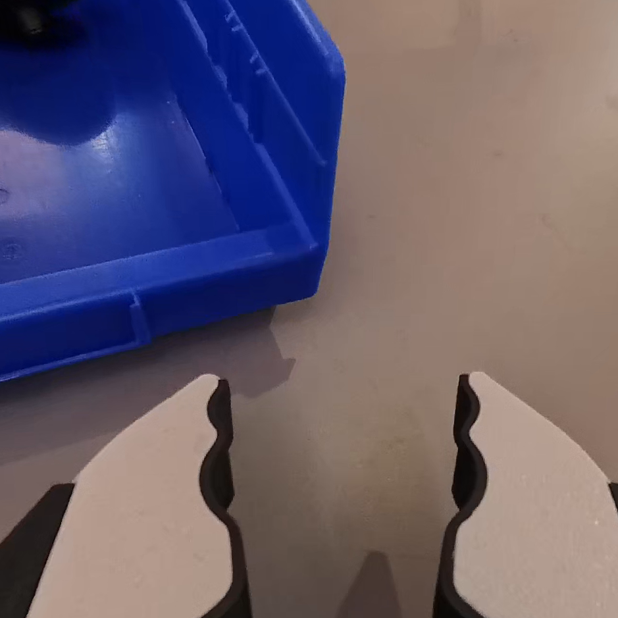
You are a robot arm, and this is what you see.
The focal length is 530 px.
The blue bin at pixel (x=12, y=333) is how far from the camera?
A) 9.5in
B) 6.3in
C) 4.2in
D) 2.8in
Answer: B
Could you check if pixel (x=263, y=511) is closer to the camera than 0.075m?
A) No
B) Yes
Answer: A
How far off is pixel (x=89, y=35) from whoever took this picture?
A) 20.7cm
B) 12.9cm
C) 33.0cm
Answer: C
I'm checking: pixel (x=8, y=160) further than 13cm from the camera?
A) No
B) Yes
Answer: B
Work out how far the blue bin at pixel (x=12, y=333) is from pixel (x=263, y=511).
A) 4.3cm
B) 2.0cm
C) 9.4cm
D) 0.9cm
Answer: C
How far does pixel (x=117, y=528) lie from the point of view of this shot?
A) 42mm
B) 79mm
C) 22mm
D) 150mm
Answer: B
